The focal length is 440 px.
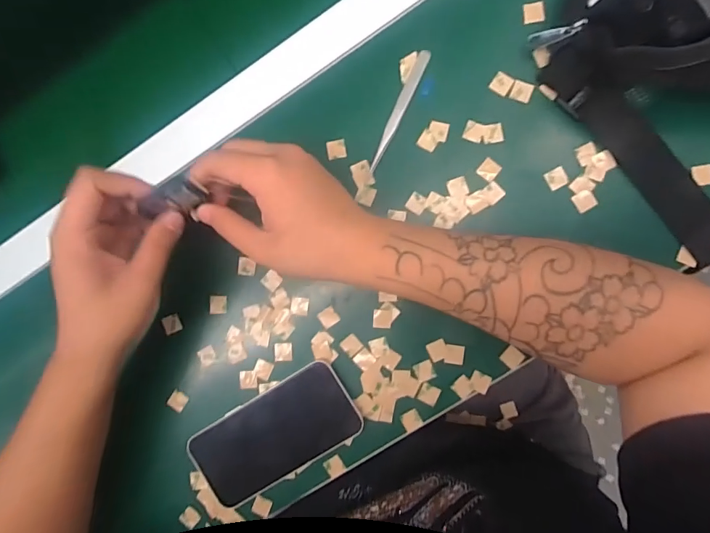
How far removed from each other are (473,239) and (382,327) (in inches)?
4.55

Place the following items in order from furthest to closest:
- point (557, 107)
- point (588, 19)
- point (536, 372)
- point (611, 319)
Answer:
point (536, 372)
point (557, 107)
point (588, 19)
point (611, 319)

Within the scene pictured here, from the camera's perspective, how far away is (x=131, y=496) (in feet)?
1.321

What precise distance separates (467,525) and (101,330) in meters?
0.390

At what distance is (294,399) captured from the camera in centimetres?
37.5

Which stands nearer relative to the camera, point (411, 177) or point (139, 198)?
point (139, 198)

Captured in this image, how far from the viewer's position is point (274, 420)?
1.240 ft

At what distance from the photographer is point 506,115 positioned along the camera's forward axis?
0.356 metres

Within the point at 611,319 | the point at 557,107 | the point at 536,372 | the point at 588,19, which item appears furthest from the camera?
the point at 536,372

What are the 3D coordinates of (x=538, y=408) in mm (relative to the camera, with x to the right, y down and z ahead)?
(193, 149, 458)

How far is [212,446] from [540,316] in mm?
290

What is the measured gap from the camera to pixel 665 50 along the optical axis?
0.901ft

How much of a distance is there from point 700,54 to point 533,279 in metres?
0.169

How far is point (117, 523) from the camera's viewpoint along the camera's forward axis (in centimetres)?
39.6

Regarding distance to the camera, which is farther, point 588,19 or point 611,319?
point 588,19

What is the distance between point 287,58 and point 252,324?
0.233 metres

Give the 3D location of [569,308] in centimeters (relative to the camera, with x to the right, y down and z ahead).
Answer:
(13.7, 2.7, 27.8)

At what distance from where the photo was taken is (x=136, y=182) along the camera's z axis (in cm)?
29.3

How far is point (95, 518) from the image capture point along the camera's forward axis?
1.246 ft

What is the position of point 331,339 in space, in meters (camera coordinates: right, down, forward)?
(-0.020, 0.063, 0.374)

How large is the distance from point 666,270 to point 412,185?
18.9 cm

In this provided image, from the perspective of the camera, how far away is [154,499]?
418mm

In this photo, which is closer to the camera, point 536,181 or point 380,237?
point 380,237
